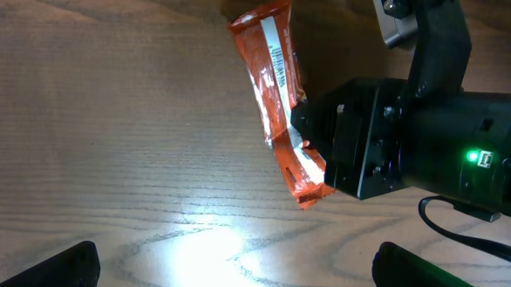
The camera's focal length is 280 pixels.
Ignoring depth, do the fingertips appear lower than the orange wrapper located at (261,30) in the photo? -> Yes
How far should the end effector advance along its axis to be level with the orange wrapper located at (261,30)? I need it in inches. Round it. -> 6 in
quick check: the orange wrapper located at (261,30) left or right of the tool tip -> Right
